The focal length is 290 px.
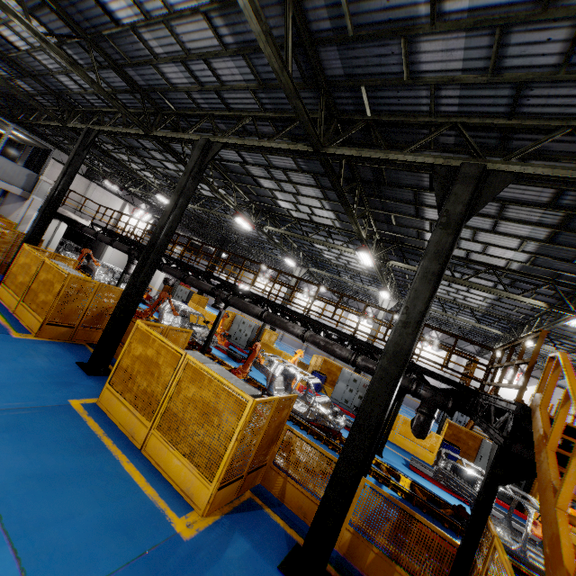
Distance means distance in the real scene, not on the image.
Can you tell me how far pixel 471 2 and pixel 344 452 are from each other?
731 cm

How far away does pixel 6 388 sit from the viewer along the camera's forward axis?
20.5ft

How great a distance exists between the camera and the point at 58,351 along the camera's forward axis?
8.88 meters

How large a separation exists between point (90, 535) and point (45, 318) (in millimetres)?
7597

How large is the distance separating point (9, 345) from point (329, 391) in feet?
54.2

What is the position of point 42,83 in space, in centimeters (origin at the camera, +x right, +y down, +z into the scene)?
(-1165, -973, 1368)

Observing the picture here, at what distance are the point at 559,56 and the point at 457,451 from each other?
1656 cm

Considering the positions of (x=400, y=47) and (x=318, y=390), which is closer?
(x=400, y=47)

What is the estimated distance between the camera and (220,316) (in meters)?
13.2

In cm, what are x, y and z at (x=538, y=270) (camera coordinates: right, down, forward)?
(921, -64, 1058)

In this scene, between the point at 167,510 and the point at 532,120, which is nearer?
the point at 167,510

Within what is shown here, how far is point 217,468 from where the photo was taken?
18.3ft

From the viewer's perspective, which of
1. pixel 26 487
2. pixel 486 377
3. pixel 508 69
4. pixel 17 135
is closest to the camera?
pixel 26 487

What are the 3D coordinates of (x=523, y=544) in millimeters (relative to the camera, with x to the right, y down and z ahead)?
(6502, 7074, 7957)

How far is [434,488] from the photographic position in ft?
38.0

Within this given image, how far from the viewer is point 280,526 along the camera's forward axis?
19.0ft

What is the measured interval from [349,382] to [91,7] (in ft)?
63.9

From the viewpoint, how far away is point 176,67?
27.8 ft

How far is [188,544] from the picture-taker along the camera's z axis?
4.55m

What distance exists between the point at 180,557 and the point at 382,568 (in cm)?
384

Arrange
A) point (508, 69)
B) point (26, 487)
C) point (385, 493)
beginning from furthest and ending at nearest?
point (385, 493) > point (508, 69) > point (26, 487)

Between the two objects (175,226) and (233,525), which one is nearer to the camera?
(233,525)

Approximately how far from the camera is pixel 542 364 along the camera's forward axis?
25.4 meters
